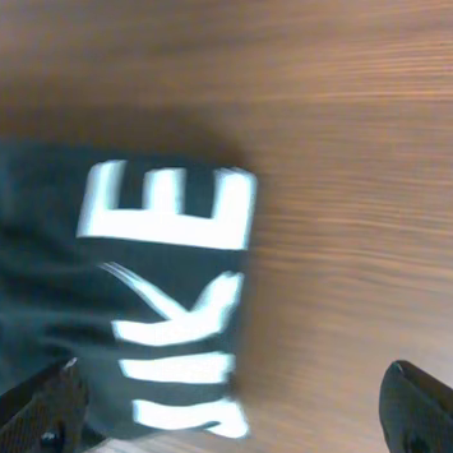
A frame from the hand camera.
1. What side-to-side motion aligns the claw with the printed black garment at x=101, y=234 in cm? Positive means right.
-6.7
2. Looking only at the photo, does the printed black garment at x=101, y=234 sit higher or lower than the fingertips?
higher
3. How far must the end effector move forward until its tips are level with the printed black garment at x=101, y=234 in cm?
11.8
